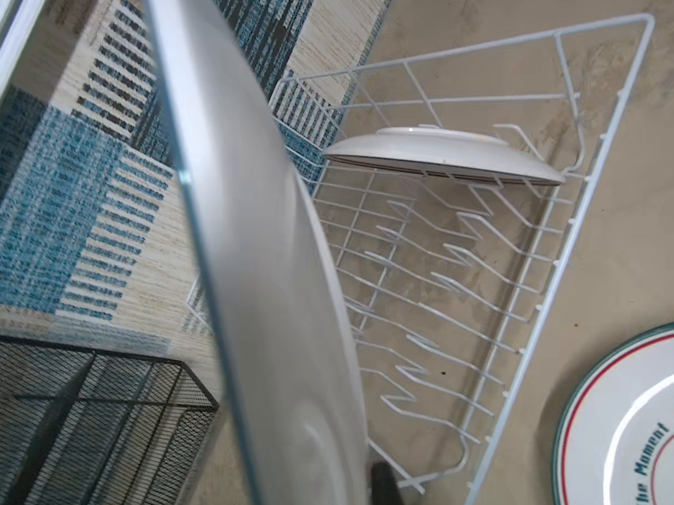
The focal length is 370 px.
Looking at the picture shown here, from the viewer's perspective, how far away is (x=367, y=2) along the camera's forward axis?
2.124ft

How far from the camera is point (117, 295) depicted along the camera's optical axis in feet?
1.690

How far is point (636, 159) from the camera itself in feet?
0.974

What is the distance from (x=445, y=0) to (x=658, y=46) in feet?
1.002

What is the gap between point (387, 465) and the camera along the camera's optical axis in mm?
88

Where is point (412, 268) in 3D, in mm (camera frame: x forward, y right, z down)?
(421, 87, 18)

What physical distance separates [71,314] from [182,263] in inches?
5.56

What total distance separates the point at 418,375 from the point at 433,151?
0.747 feet

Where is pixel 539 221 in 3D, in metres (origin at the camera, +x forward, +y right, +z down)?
(0.336, 0.188, -0.027)

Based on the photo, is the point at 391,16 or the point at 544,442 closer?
the point at 544,442

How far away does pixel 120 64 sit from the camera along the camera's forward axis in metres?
0.470

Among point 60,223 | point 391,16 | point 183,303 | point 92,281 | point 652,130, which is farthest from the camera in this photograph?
point 391,16

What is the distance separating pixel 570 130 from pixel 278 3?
1.447 feet

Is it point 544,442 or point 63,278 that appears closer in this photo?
point 544,442

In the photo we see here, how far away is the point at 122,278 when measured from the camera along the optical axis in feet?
1.692

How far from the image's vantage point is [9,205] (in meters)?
0.435

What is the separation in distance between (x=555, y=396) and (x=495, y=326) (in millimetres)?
73

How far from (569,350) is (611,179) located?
0.142 m

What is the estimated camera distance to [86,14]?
0.444 m

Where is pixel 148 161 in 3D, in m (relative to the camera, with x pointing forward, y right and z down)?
(0.508, -0.242, -0.109)

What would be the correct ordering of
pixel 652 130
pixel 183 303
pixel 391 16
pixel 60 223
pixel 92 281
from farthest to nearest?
pixel 391 16, pixel 183 303, pixel 92 281, pixel 60 223, pixel 652 130

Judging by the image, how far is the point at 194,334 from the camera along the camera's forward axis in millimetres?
585

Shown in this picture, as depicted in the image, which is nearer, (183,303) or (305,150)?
(183,303)
